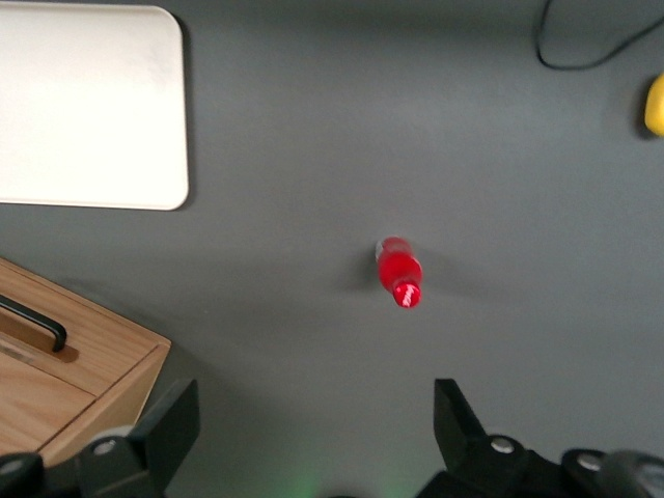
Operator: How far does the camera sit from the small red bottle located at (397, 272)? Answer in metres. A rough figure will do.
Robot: Approx. 0.45 metres.
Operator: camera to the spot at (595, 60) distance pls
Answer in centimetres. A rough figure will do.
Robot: Approx. 53 centimetres.
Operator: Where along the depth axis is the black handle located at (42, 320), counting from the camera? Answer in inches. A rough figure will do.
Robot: Approx. 20 inches.
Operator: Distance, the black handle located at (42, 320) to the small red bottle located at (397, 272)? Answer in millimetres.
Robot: Approx. 446 millimetres.
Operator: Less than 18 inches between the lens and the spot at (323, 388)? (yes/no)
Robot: No.
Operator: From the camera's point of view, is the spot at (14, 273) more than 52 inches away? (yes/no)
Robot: No.
